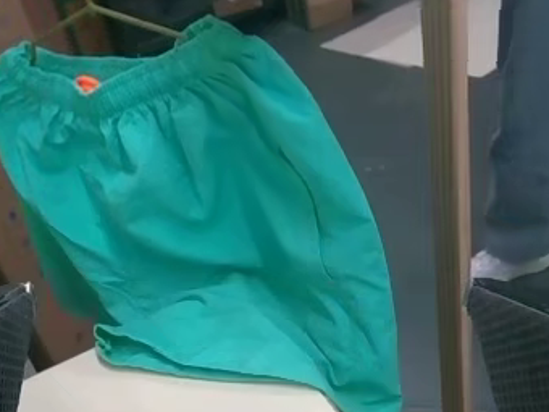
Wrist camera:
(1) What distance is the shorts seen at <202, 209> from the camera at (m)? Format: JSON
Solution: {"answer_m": 0.495}
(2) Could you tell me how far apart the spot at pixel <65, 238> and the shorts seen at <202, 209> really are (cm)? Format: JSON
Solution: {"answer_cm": 10.8}
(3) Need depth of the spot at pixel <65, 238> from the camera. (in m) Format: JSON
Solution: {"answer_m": 0.472}
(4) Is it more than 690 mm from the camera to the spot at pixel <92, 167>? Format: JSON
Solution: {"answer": false}
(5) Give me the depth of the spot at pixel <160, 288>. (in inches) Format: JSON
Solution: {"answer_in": 19.9}
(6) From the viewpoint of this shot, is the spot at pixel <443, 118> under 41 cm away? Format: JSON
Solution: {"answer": false}
